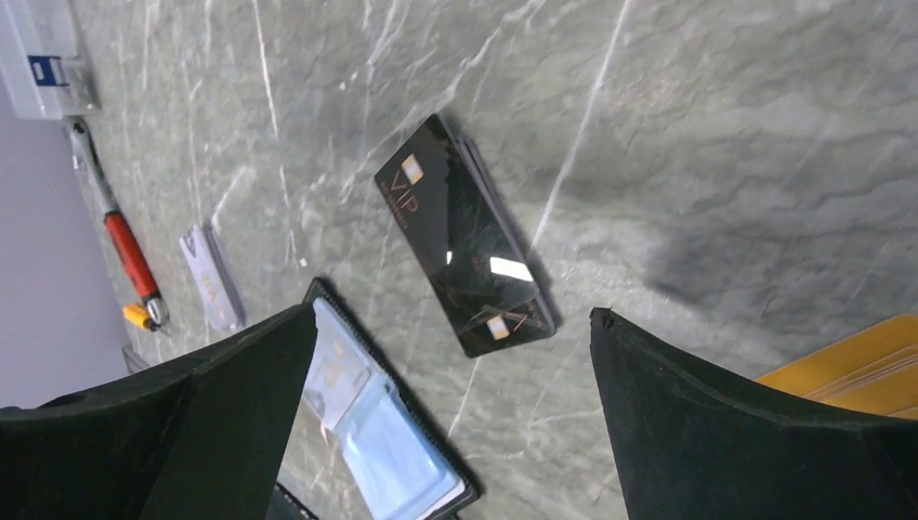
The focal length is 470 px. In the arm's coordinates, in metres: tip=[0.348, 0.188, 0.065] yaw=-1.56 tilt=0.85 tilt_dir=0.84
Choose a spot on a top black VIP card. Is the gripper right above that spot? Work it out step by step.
Top black VIP card: pixel (434, 186)
Spot straight below the gripper: (540, 270)
Gap right in the image ~ -0.050 m
Gap up in the image ~ 0.030 m
Image right, in the arm's axes = (cos(yaw), sin(yaw)) = (cos(-1.56), sin(-1.56)) = (0.011, -1.000)
Image up, in the arm's axes = (-sin(yaw), cos(yaw)) = (1.000, 0.011)
Move = gap right * image right + gap up * image up = -0.050 * (0.011, -1.000) + 0.030 * (1.000, 0.011) = (0.029, 0.050) m
Target = tip + move = (0.348, 0.188) + (0.029, 0.050) = (0.377, 0.238) m
Distance to move = sqrt(0.029**2 + 0.050**2) = 0.058 m
Lined up (within 0.02 m)? 0.058 >= 0.02, so no
